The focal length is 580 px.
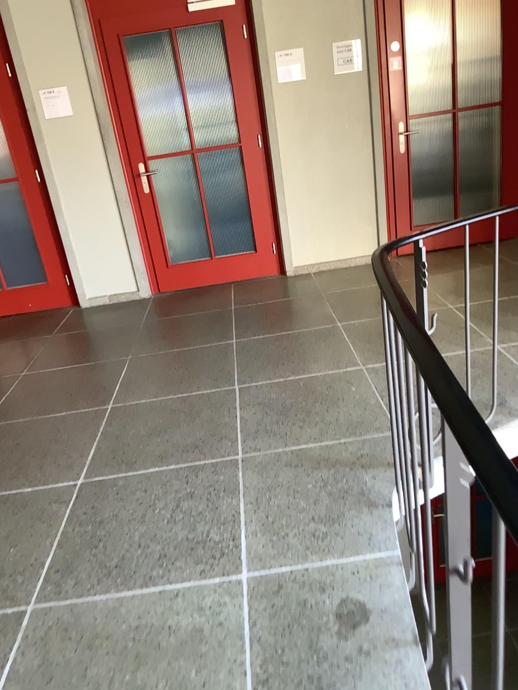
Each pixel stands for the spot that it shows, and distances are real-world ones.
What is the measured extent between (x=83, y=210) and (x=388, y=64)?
8.62 feet

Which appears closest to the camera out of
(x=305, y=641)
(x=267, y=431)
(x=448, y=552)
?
(x=448, y=552)

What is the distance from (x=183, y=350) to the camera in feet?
12.1

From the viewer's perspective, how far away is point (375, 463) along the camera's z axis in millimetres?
2307

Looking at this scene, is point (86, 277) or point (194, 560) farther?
point (86, 277)

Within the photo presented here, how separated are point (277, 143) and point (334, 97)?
546mm

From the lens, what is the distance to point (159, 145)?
461cm

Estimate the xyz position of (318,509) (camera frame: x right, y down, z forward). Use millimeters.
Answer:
(212, 605, 2090)

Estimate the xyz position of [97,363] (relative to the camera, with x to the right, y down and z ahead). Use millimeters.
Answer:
(-1044, 134, 3691)

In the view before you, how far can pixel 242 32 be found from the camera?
427 centimetres

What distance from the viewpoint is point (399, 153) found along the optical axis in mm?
4680

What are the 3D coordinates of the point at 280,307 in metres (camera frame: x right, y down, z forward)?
(0.15, -0.26, 4.18)

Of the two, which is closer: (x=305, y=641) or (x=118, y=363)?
(x=305, y=641)

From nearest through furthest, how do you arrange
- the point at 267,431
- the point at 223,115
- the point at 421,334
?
the point at 421,334
the point at 267,431
the point at 223,115

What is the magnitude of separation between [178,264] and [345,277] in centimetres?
145

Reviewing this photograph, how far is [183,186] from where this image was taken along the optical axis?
4734 millimetres

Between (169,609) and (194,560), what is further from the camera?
(194,560)

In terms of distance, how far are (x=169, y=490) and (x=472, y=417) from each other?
1.66 metres

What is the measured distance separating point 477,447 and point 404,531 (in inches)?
29.0

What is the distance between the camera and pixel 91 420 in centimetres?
297

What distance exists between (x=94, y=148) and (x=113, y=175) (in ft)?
0.79

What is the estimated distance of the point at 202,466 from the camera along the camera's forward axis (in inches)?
96.5

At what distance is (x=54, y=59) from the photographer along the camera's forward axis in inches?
167
